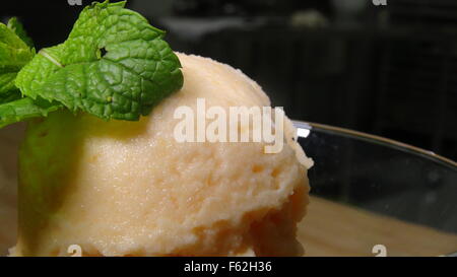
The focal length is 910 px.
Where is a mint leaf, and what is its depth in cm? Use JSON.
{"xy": [19, 30], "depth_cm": 19.6}
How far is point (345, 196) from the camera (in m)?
0.22
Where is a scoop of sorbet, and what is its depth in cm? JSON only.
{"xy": [160, 182], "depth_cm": 17.2}
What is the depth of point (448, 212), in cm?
20.1
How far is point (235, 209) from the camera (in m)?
0.17
